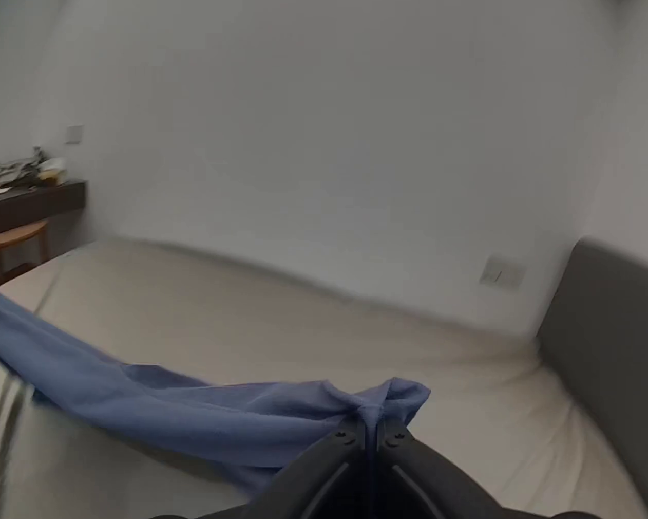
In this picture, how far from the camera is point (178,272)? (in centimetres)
around 100.6 cm
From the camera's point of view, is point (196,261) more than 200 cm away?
nope
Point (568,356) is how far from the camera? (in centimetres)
around 74.0 cm
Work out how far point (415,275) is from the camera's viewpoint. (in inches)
around 41.2 in
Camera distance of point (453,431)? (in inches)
around 19.2 in
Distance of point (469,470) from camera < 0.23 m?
nope
